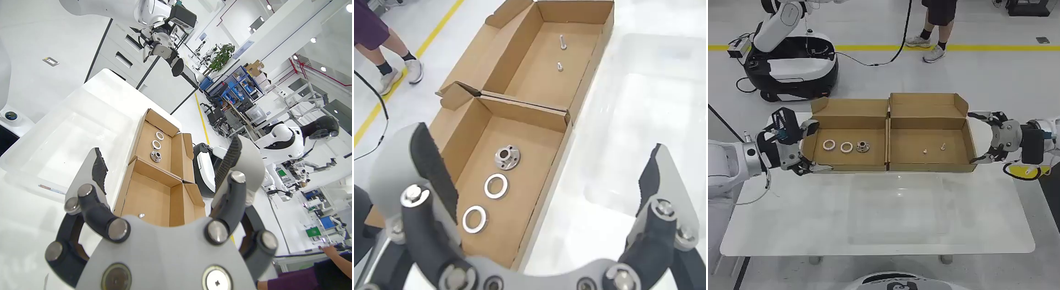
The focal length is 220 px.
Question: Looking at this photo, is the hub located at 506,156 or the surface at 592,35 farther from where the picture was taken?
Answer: The surface at 592,35

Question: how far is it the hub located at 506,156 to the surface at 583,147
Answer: 6.3 inches

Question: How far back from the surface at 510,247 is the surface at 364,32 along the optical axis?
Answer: 37.8 inches

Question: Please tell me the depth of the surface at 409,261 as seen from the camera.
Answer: 3.3 inches

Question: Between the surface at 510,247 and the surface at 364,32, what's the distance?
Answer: 65.7 inches

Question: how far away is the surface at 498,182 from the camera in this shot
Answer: 18.1 inches

